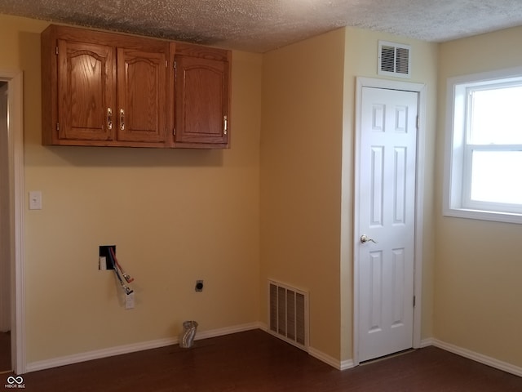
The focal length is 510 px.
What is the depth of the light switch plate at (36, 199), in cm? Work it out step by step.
Edge pixels: (35, 191), (35, 209)
Actual span ≈ 12.7 cm
Span in pixels = 209 - 191 = 18 px
Distance from the camera = focal length * actual span / span in pixels = 510 * 12.7 / 18 = 359.8 cm
